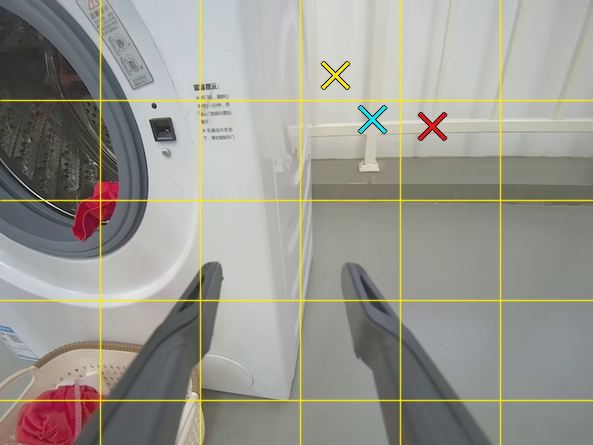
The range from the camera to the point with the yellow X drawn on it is 95.4 cm.
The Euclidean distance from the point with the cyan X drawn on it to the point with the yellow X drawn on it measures 18.1 cm.
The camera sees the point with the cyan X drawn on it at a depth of 95.9 cm.
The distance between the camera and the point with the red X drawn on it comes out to 95.8 cm.
